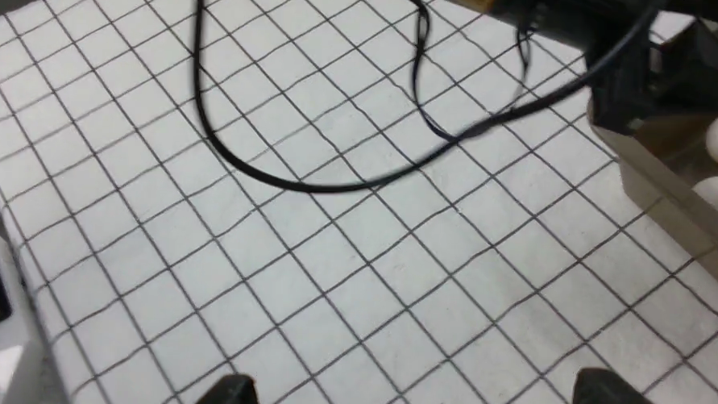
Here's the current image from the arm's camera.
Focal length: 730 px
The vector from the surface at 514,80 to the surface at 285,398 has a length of 28.1 cm.
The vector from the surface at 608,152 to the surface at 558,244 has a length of 8.3 cm.
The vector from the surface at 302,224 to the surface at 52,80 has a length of 24.9 cm.
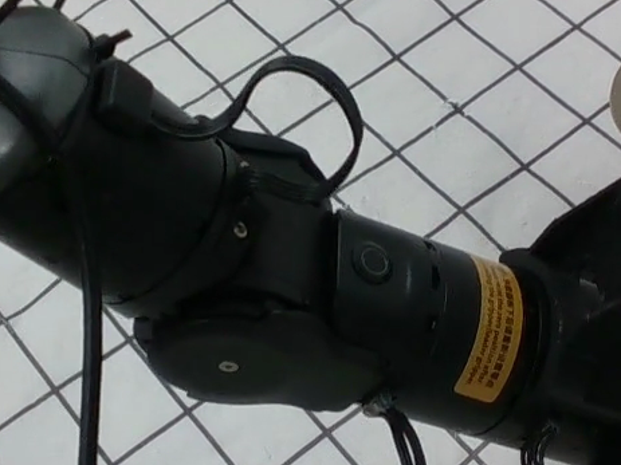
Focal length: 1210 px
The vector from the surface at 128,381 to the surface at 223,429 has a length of 4.4 cm.
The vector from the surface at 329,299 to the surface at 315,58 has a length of 29.0 cm.
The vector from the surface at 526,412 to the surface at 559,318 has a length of 2.7 cm.
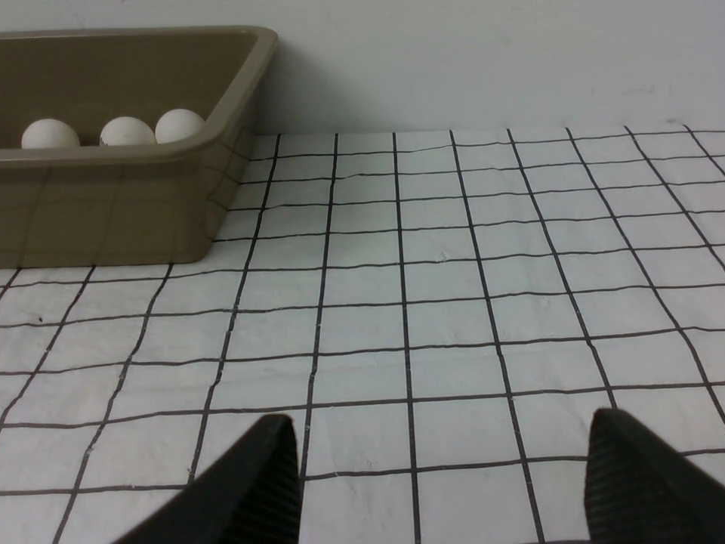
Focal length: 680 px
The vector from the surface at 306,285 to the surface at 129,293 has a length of 10.4 cm.
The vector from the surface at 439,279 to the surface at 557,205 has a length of 12.7 cm.
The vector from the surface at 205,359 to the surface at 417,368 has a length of 11.0 cm.
